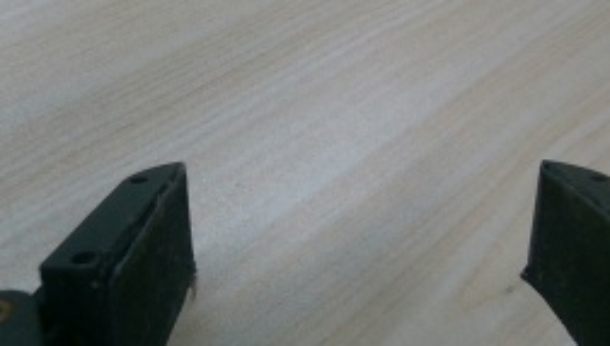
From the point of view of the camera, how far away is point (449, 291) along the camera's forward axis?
120 mm

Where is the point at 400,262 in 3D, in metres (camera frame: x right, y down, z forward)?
(0.022, 0.021, 0.122)

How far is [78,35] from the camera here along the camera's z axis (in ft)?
0.448

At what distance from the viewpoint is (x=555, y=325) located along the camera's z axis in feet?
0.394

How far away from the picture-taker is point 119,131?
0.126m

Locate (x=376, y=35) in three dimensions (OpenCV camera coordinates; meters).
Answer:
(0.021, -0.041, 0.153)

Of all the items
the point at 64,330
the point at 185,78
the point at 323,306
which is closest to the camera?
the point at 64,330

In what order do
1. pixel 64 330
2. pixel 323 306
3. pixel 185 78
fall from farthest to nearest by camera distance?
pixel 185 78, pixel 323 306, pixel 64 330

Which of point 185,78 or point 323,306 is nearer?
point 323,306

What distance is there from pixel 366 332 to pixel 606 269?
0.052 m

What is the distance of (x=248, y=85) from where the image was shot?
0.452ft

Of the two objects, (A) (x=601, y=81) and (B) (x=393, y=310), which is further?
(A) (x=601, y=81)

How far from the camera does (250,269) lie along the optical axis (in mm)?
116

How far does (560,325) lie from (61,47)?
139 millimetres

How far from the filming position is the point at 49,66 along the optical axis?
0.131m

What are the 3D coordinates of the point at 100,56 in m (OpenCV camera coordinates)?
(-0.052, -0.030, 0.135)

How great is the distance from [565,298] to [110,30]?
124 millimetres

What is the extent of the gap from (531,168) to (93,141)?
0.112m

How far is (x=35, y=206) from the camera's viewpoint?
0.115 meters

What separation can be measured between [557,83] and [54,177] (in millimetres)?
141

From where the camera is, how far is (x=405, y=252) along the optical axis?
0.123 meters

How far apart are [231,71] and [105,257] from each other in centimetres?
8.4

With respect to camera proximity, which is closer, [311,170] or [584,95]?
[311,170]
